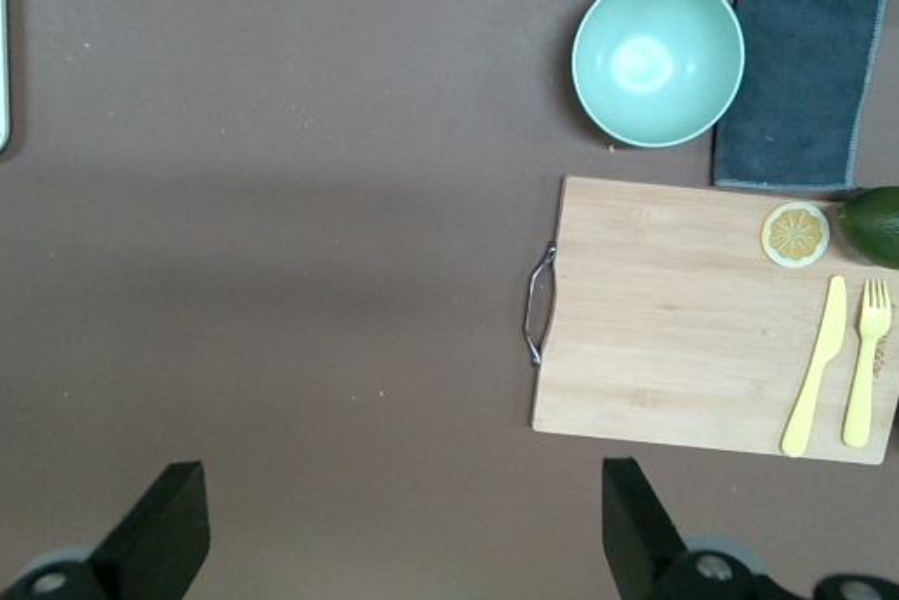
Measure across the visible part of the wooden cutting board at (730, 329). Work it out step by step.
True span ≈ 23.6 cm
Edge pixels: (718, 448), (745, 194)
Span in pixels = √((745 − 718)² + (448 − 194)²) = 255 px
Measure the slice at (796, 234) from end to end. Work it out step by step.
True span ≈ 5.7 cm
Edge pixels: (762, 234), (828, 234)
Span in pixels = 828 − 762 = 66 px
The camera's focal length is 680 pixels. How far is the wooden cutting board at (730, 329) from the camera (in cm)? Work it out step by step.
Depth = focal length × true span ÷ span in pixels = 680 × 23.6 ÷ 255 = 62.9 cm
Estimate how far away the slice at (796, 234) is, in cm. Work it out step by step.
Depth = focal length × true span ÷ span in pixels = 680 × 5.7 ÷ 66 = 58.7 cm
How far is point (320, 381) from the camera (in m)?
0.625
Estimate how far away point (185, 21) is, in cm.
56.8
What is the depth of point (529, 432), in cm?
63.0
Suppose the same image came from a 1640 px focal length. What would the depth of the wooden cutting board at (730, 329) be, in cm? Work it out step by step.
Depth = focal length × true span ÷ span in pixels = 1640 × 23.6 ÷ 255 = 151.8 cm
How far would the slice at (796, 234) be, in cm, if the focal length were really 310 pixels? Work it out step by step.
Depth = focal length × true span ÷ span in pixels = 310 × 5.7 ÷ 66 = 26.8 cm
